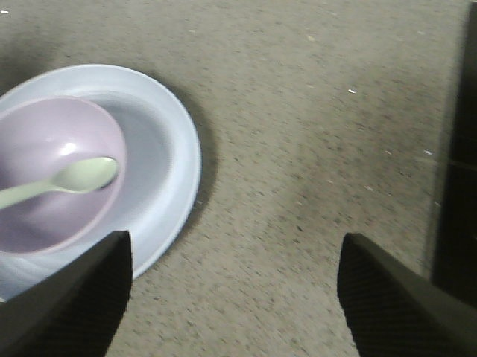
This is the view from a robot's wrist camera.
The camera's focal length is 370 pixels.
<question>Cropping away the half of the image with the spoon at <83, 176>, which half would be kept, left or right?</question>
<answer>right</answer>
<question>Taking min over x of the image's centre point and the plate at <151, 208>, which would be picked, the centre or the object?</question>
<answer>the object</answer>
